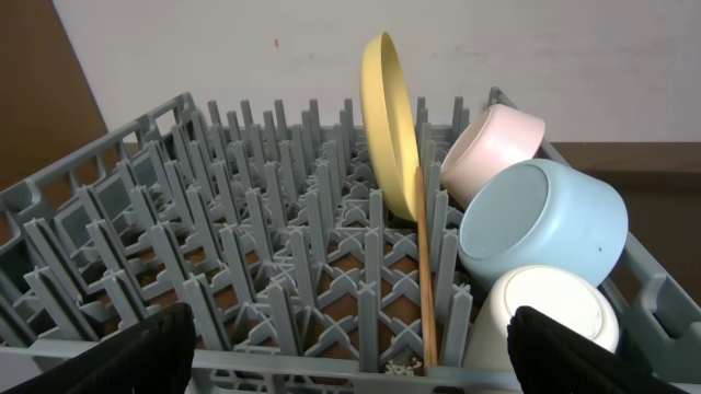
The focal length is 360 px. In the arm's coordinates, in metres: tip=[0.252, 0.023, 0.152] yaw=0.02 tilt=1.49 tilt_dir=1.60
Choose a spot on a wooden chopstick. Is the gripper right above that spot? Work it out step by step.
Wooden chopstick: pixel (422, 263)
Where the gripper would land: below the picture
Error right in the picture ~ 0.051 m
Error up in the picture ~ 0.156 m
Picture right, in the arm's axes = (cos(yaw), sin(yaw)) = (cos(0.02), sin(0.02)) = (1.000, 0.020)
Picture up, in the arm's axes = (-sin(yaw), cos(yaw)) = (-0.020, 1.000)
Move = error right * picture right + error up * picture up = 0.051 * (1.000, 0.020) + 0.156 * (-0.020, 1.000) = (0.048, 0.157) m
Target = tip + move = (0.252, 0.023) + (0.048, 0.157) = (0.300, 0.180) m
Length of the move = sqrt(0.048**2 + 0.157**2) = 0.164 m
Lined up (within 0.02 m)? 0.164 >= 0.02, so no
